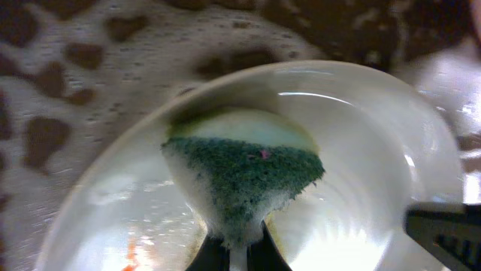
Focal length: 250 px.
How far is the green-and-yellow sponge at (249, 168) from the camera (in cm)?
8.5
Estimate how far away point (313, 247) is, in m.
0.127
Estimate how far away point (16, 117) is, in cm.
7.7
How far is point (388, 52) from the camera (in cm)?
10.9
